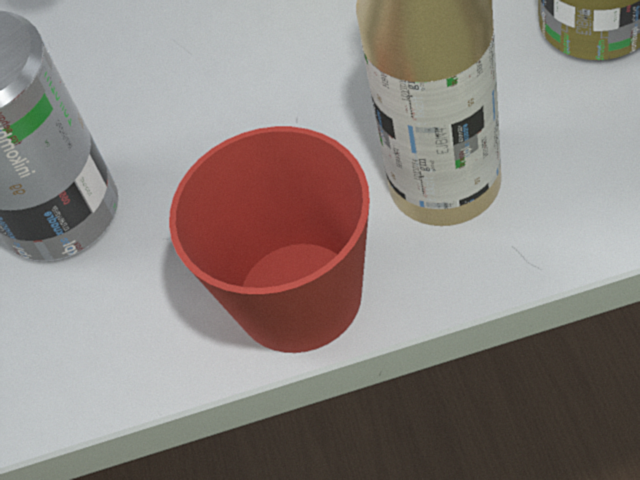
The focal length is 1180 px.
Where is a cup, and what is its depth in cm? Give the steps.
Pixel: (277, 233)
Opposite edges: (213, 148), (358, 308)
Span in pixels = sqrt((358 - 213)**2 + (308 - 148)**2) = 216 px
Real span ~ 10.0 cm
Depth = focal length * real span / span in pixels = 1180 * 10.0 / 216 = 54.6 cm
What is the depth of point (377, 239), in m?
0.587
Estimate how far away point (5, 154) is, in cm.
53.5
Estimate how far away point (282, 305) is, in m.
0.501
